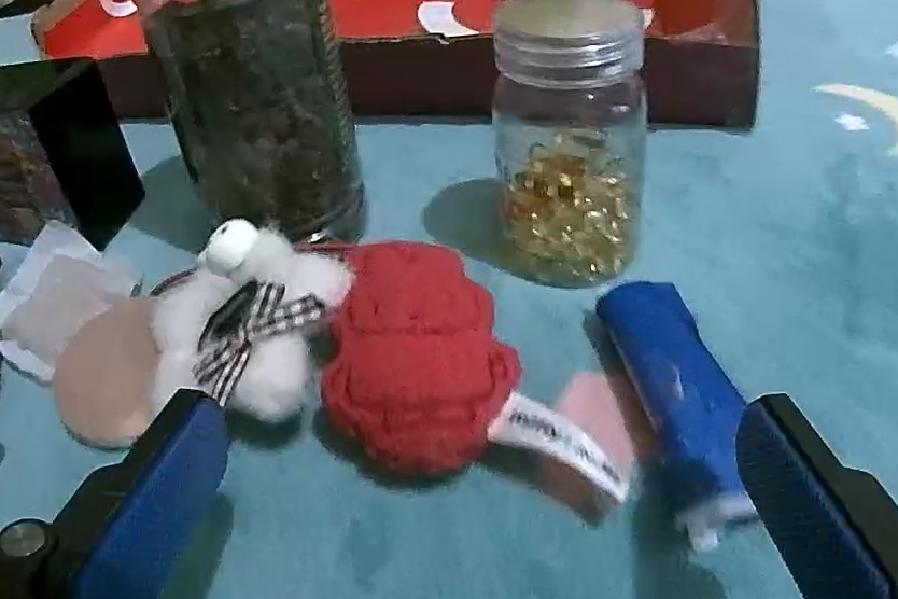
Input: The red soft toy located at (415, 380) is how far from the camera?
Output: 13.8 cm
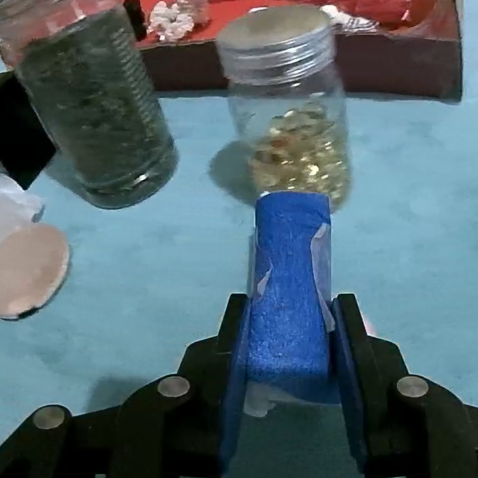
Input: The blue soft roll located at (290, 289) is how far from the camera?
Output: 11.6 cm
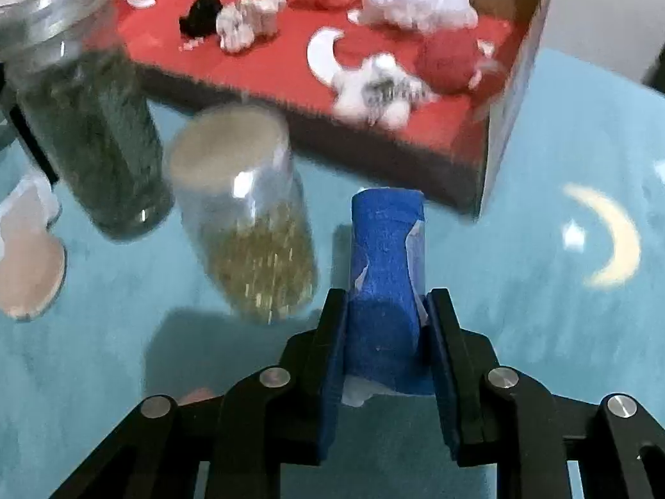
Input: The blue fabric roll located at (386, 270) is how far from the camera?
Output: 11.8 cm
